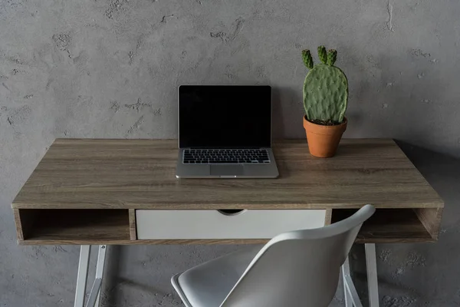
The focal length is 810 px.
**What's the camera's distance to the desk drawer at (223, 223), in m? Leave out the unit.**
2.29

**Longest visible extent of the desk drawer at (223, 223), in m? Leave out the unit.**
0.52

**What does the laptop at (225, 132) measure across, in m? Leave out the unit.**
0.34

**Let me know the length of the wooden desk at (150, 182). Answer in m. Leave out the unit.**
1.20

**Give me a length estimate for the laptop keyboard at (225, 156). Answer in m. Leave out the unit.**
0.26

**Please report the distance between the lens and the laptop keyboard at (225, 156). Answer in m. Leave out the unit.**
2.52

